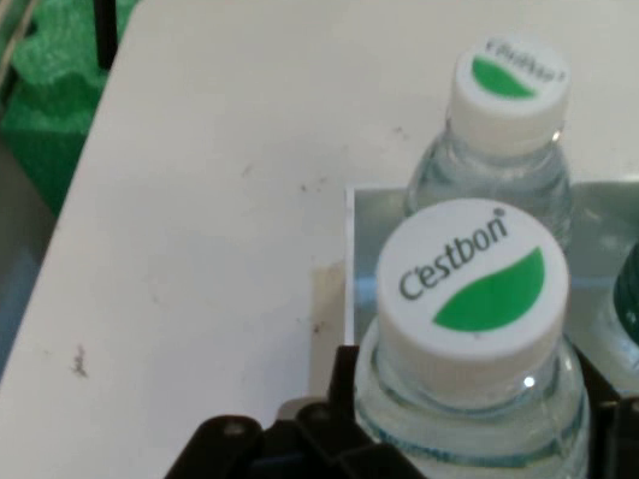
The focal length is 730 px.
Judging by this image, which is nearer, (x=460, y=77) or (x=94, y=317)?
(x=460, y=77)

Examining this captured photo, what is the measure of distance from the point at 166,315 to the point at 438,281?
281 mm

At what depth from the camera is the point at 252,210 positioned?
0.426 metres

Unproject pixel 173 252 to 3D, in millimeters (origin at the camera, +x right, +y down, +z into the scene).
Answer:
(-83, 7, 414)

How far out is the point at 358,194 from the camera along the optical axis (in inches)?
12.84

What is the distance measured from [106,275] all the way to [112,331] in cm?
3.7

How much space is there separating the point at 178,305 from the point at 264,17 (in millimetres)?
233

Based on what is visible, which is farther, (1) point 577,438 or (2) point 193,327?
(2) point 193,327

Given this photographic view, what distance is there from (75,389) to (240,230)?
0.123m

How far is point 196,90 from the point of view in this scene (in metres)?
0.484

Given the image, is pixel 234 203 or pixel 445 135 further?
pixel 234 203

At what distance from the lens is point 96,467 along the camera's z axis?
34.8cm

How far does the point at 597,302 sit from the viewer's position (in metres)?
0.369

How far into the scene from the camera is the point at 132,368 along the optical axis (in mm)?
375

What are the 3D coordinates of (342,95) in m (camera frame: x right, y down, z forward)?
(0.015, -0.093, 0.471)

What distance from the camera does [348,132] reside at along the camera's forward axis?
45.3 centimetres

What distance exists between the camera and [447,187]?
0.229 metres

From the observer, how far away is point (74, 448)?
35.4cm

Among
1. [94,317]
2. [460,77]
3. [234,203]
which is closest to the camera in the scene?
[460,77]

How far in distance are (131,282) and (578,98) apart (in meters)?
0.291

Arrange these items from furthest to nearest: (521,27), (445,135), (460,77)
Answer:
(521,27) → (445,135) → (460,77)

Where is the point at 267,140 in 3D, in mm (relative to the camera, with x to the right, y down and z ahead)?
(-32, -62, 456)

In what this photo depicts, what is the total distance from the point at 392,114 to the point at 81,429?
257mm
